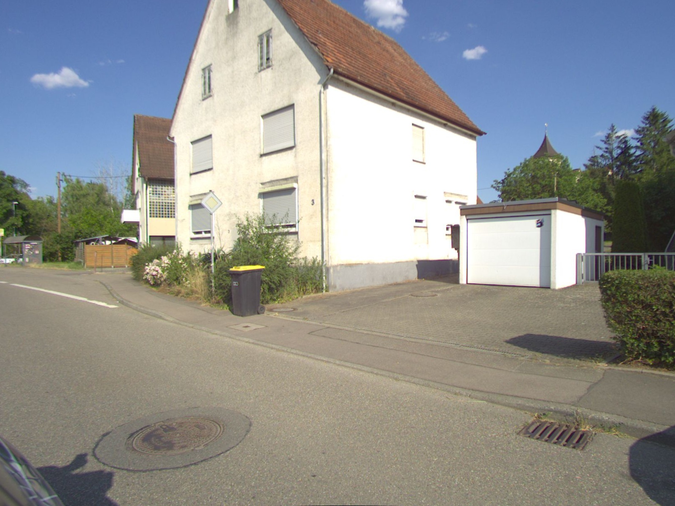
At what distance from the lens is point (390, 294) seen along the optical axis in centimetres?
1238

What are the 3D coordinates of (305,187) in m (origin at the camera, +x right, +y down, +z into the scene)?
(-1.02, -2.02, 13.47)

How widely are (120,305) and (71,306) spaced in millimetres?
1949

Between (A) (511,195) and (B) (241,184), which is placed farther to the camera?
(A) (511,195)

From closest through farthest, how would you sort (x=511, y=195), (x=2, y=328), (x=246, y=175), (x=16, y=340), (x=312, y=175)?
(x=16, y=340) < (x=2, y=328) < (x=312, y=175) < (x=246, y=175) < (x=511, y=195)

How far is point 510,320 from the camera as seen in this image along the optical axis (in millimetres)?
8100

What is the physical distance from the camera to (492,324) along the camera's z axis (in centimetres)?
784

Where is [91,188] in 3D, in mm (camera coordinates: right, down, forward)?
(-46139, -11839, 80317)

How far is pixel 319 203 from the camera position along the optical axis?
13007 mm

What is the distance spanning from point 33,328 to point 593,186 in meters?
70.5

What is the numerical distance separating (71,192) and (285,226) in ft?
230

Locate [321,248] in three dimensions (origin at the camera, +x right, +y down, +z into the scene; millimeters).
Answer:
(-473, -140, 12954)

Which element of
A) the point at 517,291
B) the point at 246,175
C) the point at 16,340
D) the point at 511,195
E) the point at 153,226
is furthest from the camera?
the point at 511,195

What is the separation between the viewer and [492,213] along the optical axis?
12.8 meters

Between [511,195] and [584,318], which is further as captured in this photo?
[511,195]

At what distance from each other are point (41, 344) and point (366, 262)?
29.6ft

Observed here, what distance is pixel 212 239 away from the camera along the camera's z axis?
1741cm

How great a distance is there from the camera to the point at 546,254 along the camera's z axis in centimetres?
1192

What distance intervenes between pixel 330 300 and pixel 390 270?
3733mm

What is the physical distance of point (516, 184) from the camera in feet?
219

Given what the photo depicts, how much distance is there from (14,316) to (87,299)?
3.72 metres

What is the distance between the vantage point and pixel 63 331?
8.88m

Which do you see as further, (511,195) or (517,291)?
(511,195)
